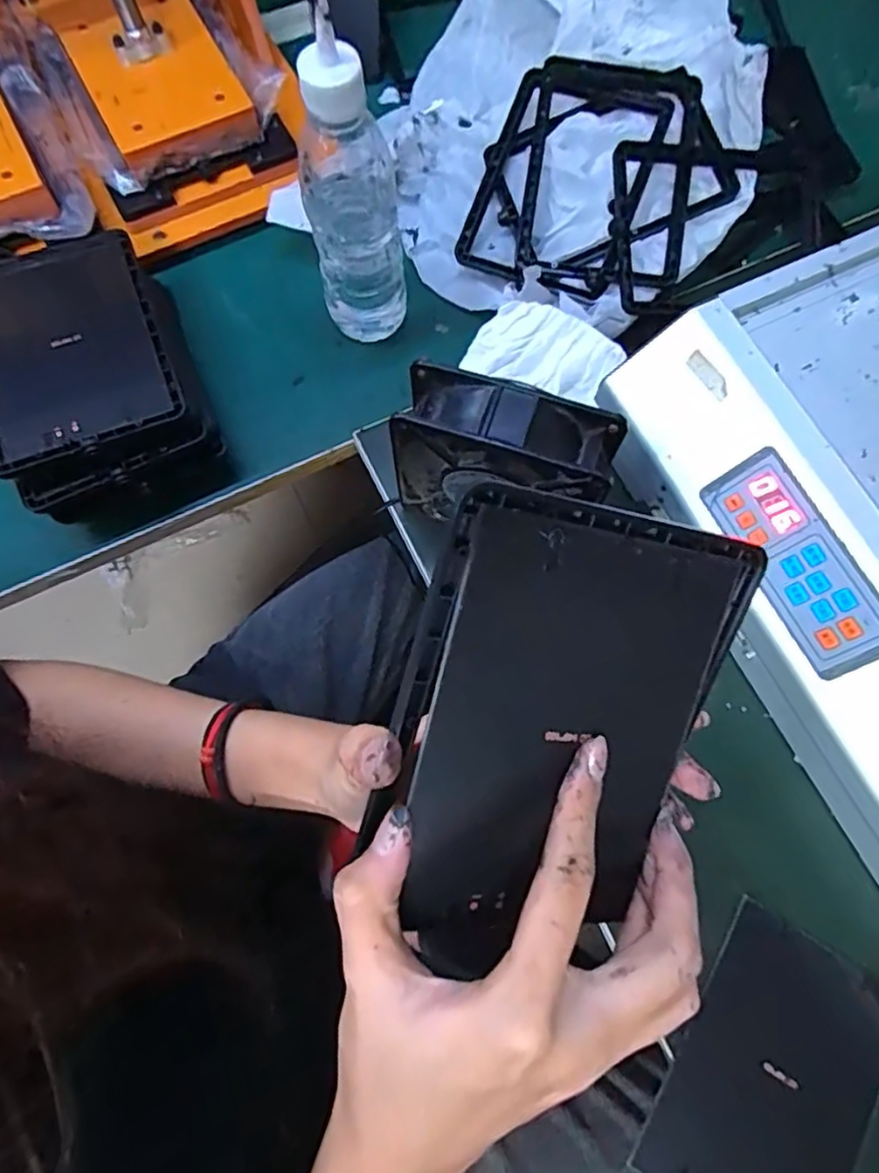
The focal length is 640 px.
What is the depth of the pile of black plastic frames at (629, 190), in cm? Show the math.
Edges: (504, 123), (738, 196)
Real span ≈ 18.2 cm
Span in pixels = √((738 − 504)² + (196 − 123)²) = 245 px
Distance = focal length × real span ÷ span in pixels = 640 × 18.2 ÷ 245 = 47.5 cm
